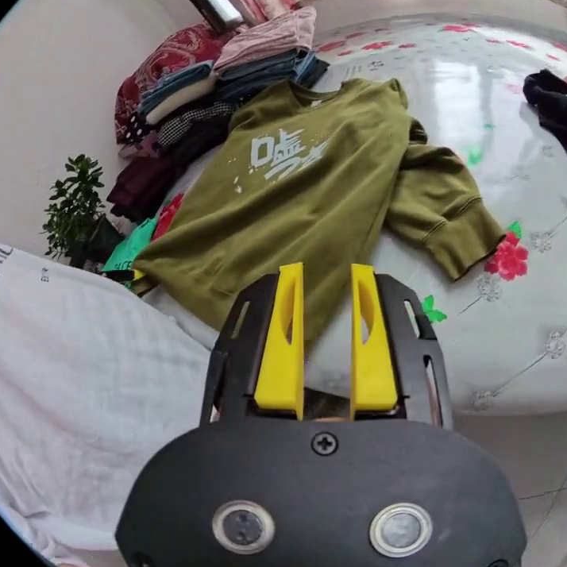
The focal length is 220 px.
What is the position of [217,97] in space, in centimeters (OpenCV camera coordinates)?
(-37.9, -93.8, 88.5)

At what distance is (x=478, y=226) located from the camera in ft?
0.915

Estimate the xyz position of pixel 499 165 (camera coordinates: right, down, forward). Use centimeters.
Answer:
(48.0, -26.6, 30.2)

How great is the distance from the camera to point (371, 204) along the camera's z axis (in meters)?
0.400

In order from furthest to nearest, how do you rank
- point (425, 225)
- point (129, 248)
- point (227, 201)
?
point (129, 248)
point (227, 201)
point (425, 225)

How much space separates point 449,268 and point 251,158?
0.746 meters

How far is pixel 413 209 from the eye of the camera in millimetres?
348

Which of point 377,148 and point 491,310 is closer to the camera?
point 491,310

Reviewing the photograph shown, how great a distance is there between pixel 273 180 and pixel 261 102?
470mm

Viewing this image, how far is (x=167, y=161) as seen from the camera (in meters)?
1.063

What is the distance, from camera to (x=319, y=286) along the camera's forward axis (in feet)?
1.348

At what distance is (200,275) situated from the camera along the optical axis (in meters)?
0.617

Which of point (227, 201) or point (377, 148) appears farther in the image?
point (227, 201)

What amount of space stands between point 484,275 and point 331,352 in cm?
30.5

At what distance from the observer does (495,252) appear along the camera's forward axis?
0.276 m

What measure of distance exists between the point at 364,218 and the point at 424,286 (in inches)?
6.83

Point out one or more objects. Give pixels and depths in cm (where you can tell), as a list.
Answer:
- flowered bed (561, 295)
- hoodie (308, 192): 54.2 cm

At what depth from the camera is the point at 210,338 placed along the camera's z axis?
0.546m
